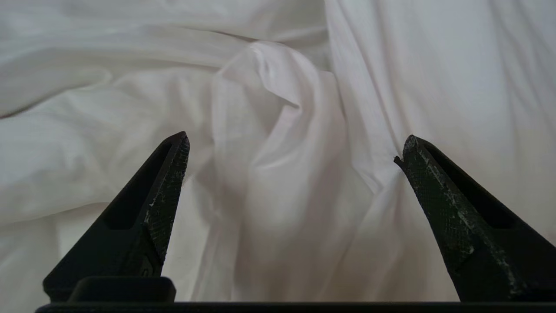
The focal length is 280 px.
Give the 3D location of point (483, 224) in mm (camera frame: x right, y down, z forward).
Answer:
(57, 18, 77)

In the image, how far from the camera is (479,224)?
7.8cm

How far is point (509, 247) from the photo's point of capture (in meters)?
0.071

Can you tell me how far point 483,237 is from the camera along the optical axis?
0.245 feet

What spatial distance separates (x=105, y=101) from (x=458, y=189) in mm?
166

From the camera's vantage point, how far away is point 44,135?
0.449 feet

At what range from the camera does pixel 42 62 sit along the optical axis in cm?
14.5

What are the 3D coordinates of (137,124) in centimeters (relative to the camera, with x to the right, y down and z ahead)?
(-7.5, -1.9, 15.3)

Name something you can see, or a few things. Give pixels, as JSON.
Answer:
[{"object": "duvet", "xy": [269, 131]}]

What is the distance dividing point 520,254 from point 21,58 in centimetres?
21.6

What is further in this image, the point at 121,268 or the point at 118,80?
the point at 118,80

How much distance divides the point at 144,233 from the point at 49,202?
10.1 cm

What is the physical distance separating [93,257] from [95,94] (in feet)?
0.372

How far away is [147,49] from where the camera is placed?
6.51 inches

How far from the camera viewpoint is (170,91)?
0.164 meters

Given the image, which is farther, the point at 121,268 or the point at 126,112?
the point at 126,112

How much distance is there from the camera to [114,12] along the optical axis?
16.3 centimetres

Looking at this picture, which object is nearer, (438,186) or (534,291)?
(534,291)
